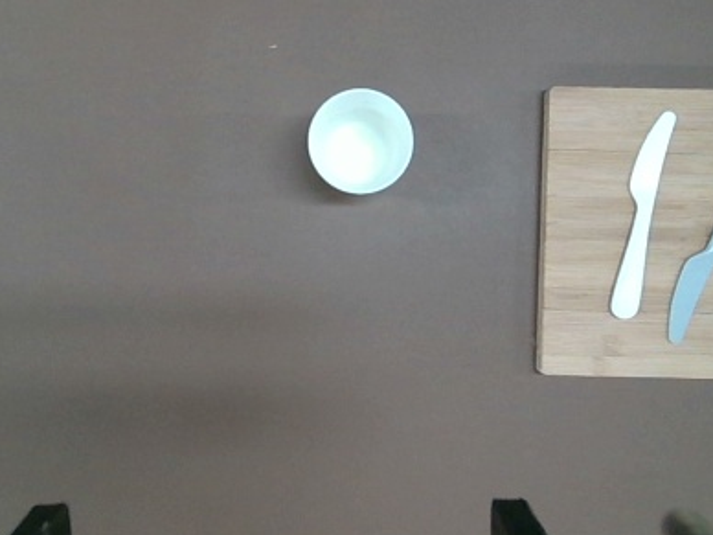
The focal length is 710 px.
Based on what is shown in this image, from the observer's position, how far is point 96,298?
1.955 feet

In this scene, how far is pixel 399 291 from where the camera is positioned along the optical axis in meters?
0.604

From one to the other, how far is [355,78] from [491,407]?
0.301 meters

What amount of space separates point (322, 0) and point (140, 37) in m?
0.156

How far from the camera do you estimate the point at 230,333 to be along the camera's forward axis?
601 mm

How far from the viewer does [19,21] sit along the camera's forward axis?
1.911 feet

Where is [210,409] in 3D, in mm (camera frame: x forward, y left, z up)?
(603, 125, -120)

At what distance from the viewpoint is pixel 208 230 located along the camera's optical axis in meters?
0.596

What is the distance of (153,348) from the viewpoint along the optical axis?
599 mm

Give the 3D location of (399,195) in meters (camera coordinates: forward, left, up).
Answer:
(0.600, -0.036, 0.060)

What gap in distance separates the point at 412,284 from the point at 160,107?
0.259 meters

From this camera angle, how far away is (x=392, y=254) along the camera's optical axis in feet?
1.976

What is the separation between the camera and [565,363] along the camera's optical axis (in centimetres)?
60.1

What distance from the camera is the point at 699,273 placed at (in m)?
0.596

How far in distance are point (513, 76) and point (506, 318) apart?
8.03 inches

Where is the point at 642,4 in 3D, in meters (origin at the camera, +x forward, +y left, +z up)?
(0.598, -0.239, 0.221)

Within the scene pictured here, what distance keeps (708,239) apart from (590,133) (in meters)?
0.131

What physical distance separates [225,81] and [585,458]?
0.442 m
